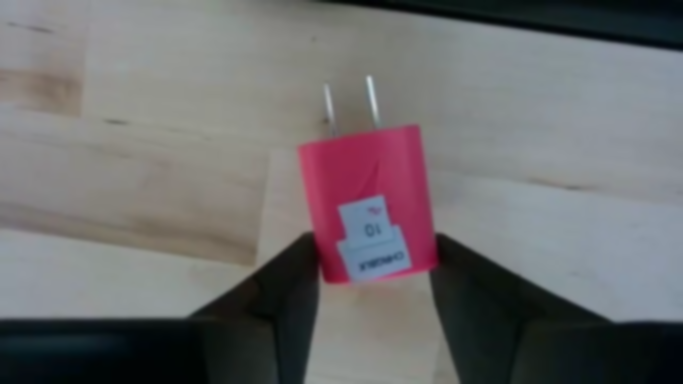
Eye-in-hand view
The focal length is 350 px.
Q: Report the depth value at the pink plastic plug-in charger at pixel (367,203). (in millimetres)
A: 82 mm
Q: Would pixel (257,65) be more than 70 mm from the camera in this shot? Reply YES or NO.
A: YES
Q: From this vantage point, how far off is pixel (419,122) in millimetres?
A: 117 mm
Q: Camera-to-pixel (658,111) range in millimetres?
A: 114 mm
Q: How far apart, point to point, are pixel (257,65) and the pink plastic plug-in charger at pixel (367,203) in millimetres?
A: 67 mm
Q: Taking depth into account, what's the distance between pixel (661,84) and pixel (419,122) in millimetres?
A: 81 mm
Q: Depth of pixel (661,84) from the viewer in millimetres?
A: 114 mm
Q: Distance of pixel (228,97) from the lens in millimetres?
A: 118 mm
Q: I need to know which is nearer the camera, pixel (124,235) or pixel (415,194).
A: pixel (415,194)
